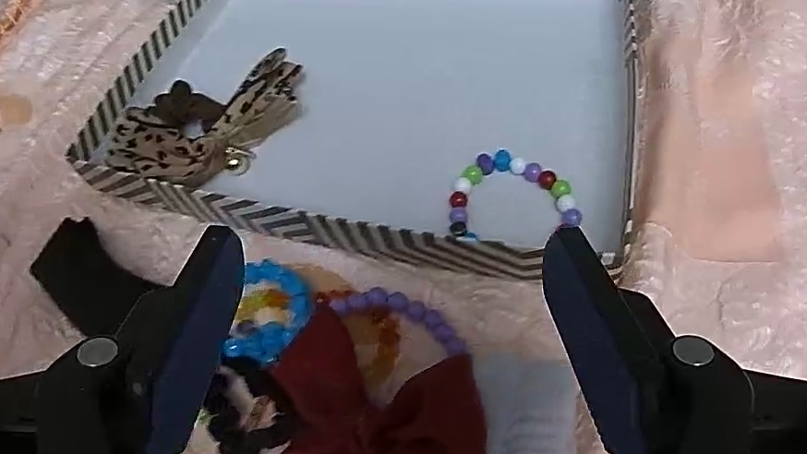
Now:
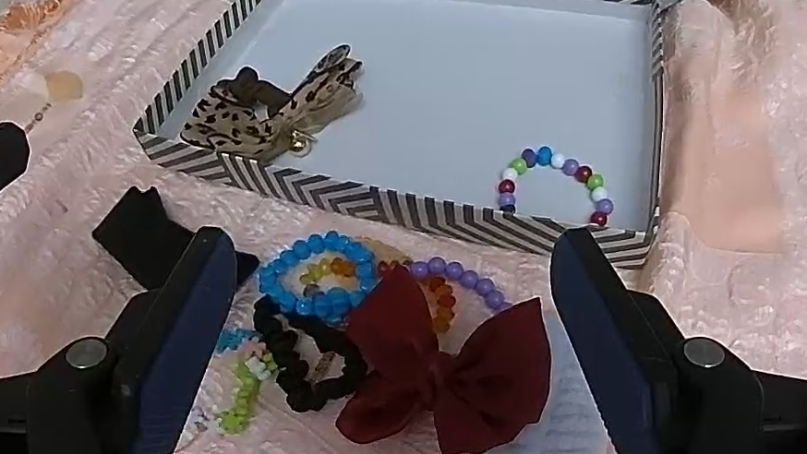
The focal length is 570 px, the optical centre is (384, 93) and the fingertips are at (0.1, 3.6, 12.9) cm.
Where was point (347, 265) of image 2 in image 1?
[282, 297]
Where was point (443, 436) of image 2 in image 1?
out of view
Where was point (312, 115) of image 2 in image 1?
[248, 129]
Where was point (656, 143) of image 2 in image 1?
[630, 141]
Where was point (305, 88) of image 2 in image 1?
[239, 99]
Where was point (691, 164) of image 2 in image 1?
[671, 163]
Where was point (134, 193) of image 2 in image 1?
[68, 224]
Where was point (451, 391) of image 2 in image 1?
out of view
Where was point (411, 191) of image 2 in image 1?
[342, 215]
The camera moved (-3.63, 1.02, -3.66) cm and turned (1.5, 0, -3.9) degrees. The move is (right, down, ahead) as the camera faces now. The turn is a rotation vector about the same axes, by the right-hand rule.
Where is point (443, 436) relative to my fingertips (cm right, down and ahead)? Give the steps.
Same point in image 1: out of view, so can't triangulate
Depth ~ 17.6 cm
Right of the camera ~ 2.1 cm
Down from the camera ~ 12.2 cm
Offset = (right, down, depth) - fingertips = (2.1, 12.2, 17.6) - (0.1, 3.6, 12.9) = (2.0, 8.6, 4.7) cm
Between the fingers? no
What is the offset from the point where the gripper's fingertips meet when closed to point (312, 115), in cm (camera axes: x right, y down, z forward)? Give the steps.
Same point in image 1: (248, 129)
Lens distortion: small
Corrected for the turn = (248, 129) rotated by (-1.5, 0, 3.9) degrees = (245, 135)
Shift in x = 245 - 312 = -67 px
Pixels from centre = 245 - 384 = -139 px
Depth = (focal length * move right - pixels from centre * move ahead) / shift = (570 * (-3.63) - (-139) * (-3.66)) / (-67) = (-2069.1 - 508.74) / (-67) = -2577.84 / (-67) = 38.5 cm
Right of the camera = (x - centre x) * depth / focal length = (312 - 384) * 38.5 / 570 = -4.9 cm
Down from the camera = (y - centre y) * depth / focal length = (115 - 93) * 38.5 / 570 = 1.5 cm
Offset = (right, down, depth) - fingertips = (-4.9, 1.5, 38.5) - (0.1, 3.6, 12.9) = (-5.0, -2.1, 25.6) cm
Between the fingers? no
